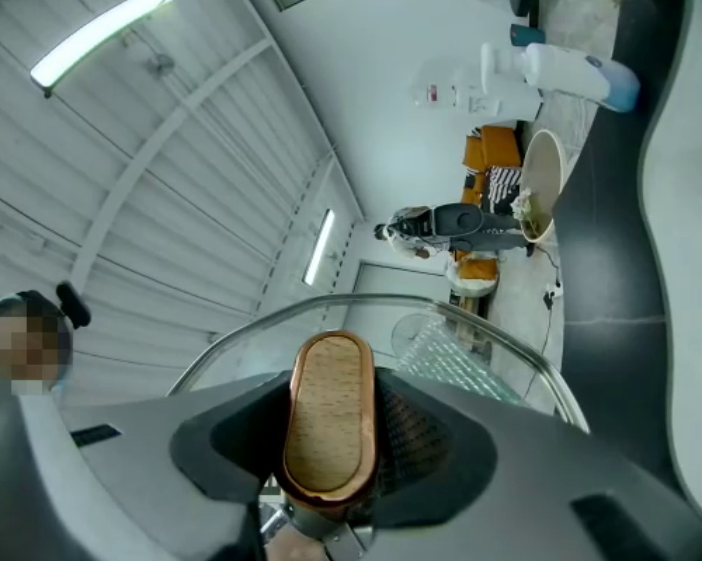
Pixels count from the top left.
> Can you tell how far the point at (322,93) is from the camera?
roughly 2.2 m
> Could you work out the distance between the point at (250,142) and the point at (386,105)?
roughly 1.8 m
> I need the actual distance from the point at (322,93) to the point at (280,140), not the on-screen one.
roughly 0.9 m
